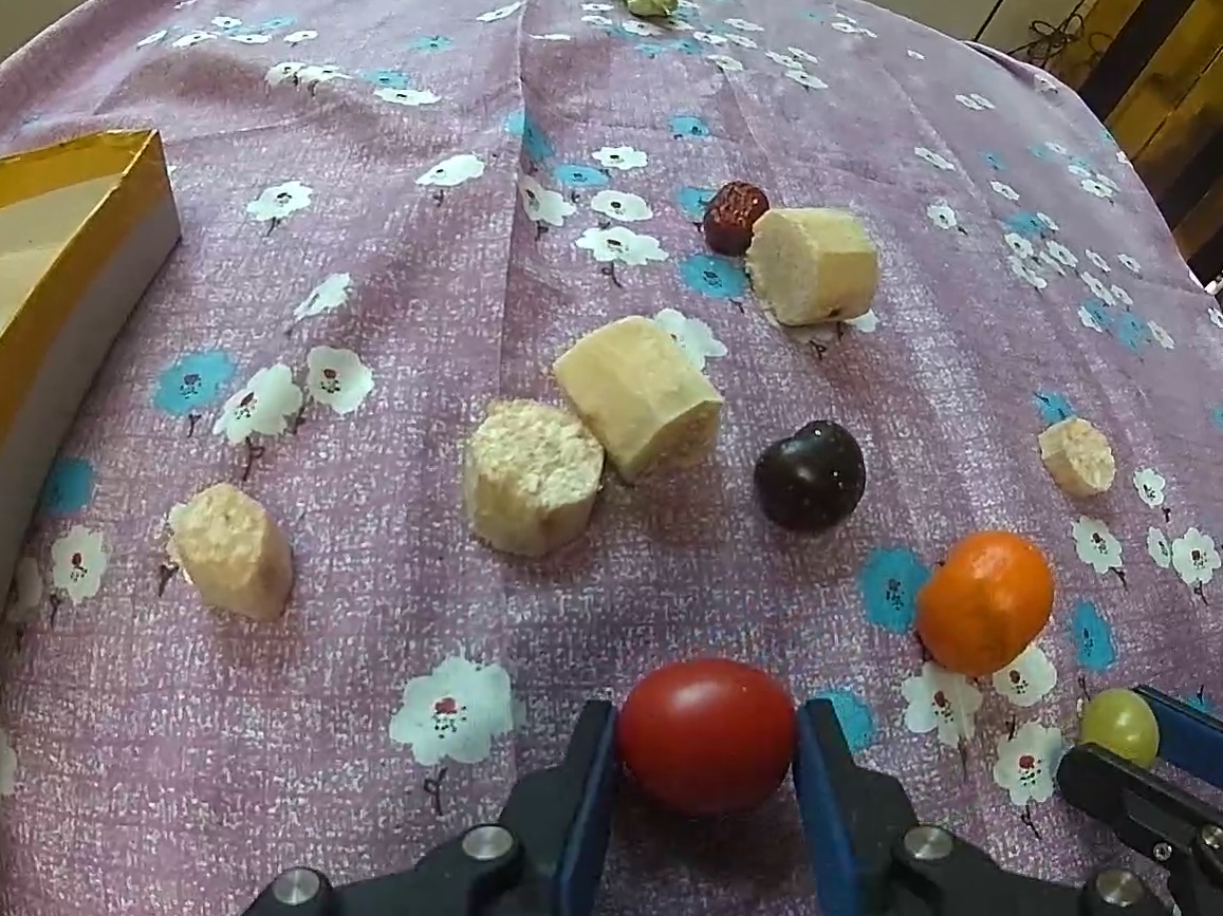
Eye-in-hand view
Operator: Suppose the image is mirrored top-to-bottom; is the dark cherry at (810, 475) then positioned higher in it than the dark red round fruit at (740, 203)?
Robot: Yes.
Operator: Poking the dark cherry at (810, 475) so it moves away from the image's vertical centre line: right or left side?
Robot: Left.
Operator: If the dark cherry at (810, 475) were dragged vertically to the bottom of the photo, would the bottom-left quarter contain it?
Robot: No.
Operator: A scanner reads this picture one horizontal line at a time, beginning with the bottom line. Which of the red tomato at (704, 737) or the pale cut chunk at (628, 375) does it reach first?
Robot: The red tomato.
